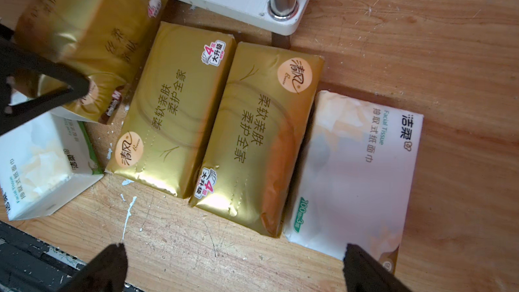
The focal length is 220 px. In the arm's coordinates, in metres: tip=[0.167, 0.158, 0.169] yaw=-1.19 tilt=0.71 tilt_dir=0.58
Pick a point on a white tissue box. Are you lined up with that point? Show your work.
White tissue box: pixel (44, 157)
Spot straight below the gripper: (256, 226)
Error right in the picture ≈ -0.238 m
Error up in the picture ≈ 0.057 m
Picture right, in the arm's axes = (cos(yaw), sin(yaw)) = (cos(-1.19), sin(-1.19)) = (0.372, -0.928)
Picture up, in the arm's axes = (-sin(yaw), cos(yaw)) = (0.928, 0.372)
Move = error right × picture right + error up × picture up = -0.238 × (0.372, -0.928) + 0.057 × (0.928, 0.372) = (-0.036, 0.242) m
New position = tip + move = (0.167, 0.158) + (-0.036, 0.242) = (0.131, 0.400) m
Distance to move = √((-0.036)² + 0.242²) = 0.245 m
Lined up (within 0.02 m)? 0.245 ≥ 0.02, so no
